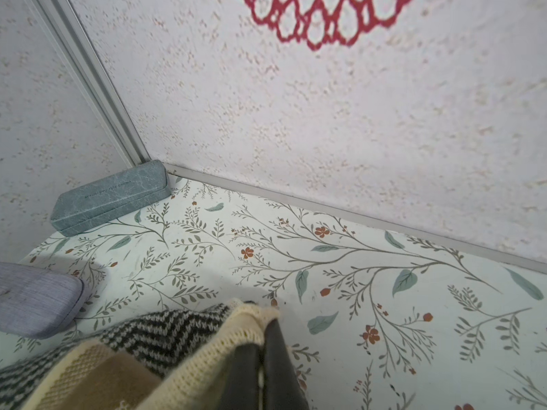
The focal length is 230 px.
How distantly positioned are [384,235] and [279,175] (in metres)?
0.16

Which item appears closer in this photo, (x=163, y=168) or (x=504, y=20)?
(x=504, y=20)

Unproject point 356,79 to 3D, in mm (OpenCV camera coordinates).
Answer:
(80, -114, 226)

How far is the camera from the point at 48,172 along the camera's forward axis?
13.98 inches

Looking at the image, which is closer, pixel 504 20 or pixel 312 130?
pixel 504 20

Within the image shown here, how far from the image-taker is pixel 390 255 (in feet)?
0.84

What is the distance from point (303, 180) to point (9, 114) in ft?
1.40

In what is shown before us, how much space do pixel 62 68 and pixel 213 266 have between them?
1.240ft

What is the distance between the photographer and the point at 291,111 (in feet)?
0.90

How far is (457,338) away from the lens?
7.85 inches

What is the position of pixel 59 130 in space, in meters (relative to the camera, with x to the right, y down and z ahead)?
(-0.352, -0.115, 0.355)

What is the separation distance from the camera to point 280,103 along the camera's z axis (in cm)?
27.5

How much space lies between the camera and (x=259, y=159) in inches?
13.60

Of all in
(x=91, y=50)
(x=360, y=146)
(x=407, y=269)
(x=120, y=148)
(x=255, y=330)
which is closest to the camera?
(x=255, y=330)

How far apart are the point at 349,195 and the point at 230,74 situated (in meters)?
0.21

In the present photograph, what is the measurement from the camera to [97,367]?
11.7cm

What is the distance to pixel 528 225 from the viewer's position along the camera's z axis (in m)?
0.24

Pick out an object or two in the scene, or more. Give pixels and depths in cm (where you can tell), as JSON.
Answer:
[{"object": "blue-grey case", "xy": [109, 197], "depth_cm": 33.1}, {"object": "lavender case", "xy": [14, 298], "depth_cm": 22.3}, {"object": "scarf", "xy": [220, 347]}, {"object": "black-and-white herringbone cloth", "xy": [155, 337], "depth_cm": 18.4}]
